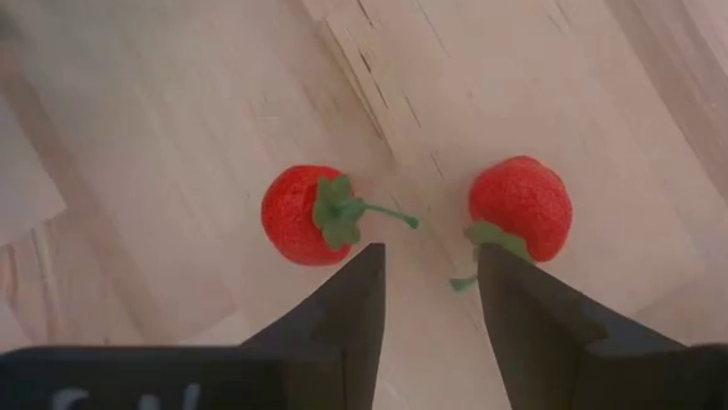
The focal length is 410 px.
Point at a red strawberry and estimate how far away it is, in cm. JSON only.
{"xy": [311, 214], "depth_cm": 14.4}
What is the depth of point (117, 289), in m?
0.18
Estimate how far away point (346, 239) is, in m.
0.15
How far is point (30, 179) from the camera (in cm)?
18.4
